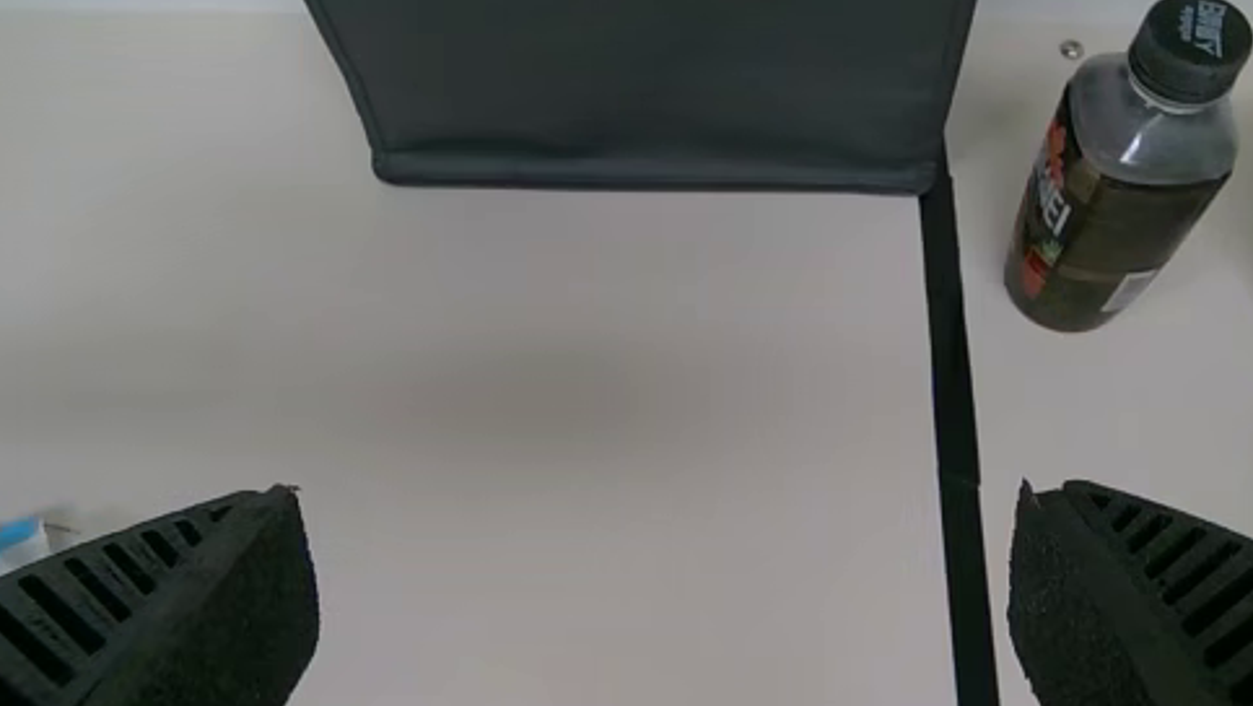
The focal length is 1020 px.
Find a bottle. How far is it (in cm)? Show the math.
Location: (1134, 162)
Edges: (1052, 122), (1210, 201)
Span in the image = √((1210 - 1052)² + (201 - 122)²) = 177 px
Physical span ≈ 7.1 cm
Distance from the camera = focal length × physical span / span in the image = 1020 × 7.1 / 177 = 40.9 cm
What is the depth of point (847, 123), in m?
0.51
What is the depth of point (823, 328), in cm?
50.9
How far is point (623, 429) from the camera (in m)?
0.48
